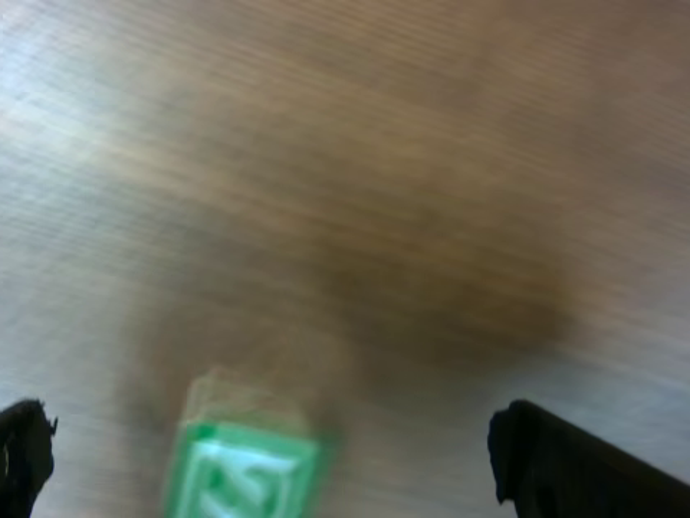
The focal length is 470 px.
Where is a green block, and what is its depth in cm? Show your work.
Location: (245, 468)
Endpoints: (174, 469), (318, 469)
Apparent size = 318 - 174 = 144 px
Real size: about 4.0 cm
Distance = focal length * real size / apparent size = 470 * 4.0 / 144 = 13.1 cm
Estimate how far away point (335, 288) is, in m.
0.13
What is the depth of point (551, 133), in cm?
13.0
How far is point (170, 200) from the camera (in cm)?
12.3
